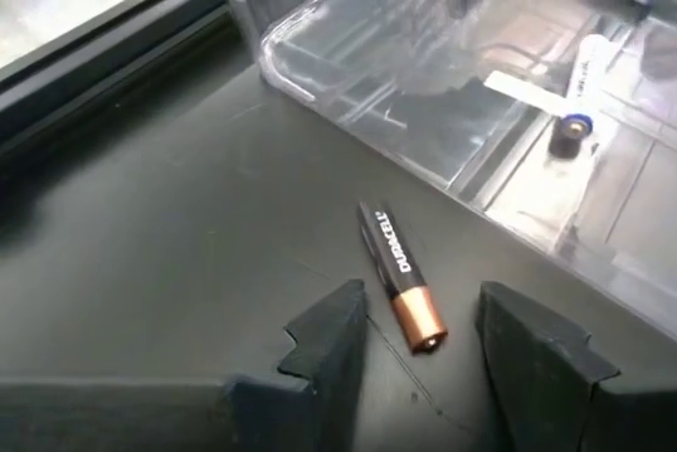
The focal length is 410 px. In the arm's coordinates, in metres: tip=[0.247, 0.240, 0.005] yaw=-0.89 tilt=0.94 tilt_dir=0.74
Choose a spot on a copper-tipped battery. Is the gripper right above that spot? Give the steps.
Copper-tipped battery: at (402, 280)
Going straight down, the gripper lands at: (423, 301)
Offset right in the picture ≈ -0.005 m
Offset up in the picture ≈ 0.004 m
Picture right, in the arm's axes = (cos(yaw), sin(yaw)) = (cos(-0.89), sin(-0.89)) = (0.629, -0.777)
Picture up, in the arm's axes = (-sin(yaw), cos(yaw)) = (0.777, 0.629)
Move = offset right * picture right + offset up * picture up = -0.005 * (0.629, -0.777) + 0.004 * (0.777, 0.629) = (0.000, 0.006) m
Goal = tip + move = (0.247, 0.240) + (0.000, 0.006) = (0.247, 0.246) m
Length of the move = sqrt(0.000^2 + 0.006^2) = 0.006 m
Lined up (within 0.02 m)? 0.006 < 0.02, so yes
